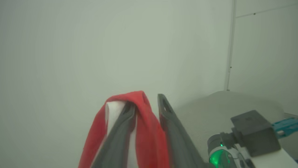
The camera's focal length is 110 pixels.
**Question:** Now find how far the surface at (x=48, y=129) is from the surface at (x=183, y=7). Reply in plain English.
**Answer:** Straight-line distance, the surface at (x=183, y=7) to the surface at (x=48, y=129): 106.4 centimetres.

**Question:** Distance, the surface at (x=40, y=119) to the surface at (x=108, y=52)? Reply in plain English.
**Answer:** The surface at (x=108, y=52) lies at a distance from the surface at (x=40, y=119) of about 42.5 centimetres.

**Question:** Do you think the surface at (x=183, y=7) or the surface at (x=97, y=7) is closer to the camera? Reply in plain English.
**Answer:** Of the surface at (x=97, y=7) and the surface at (x=183, y=7), the one nearer the lens is the surface at (x=97, y=7).

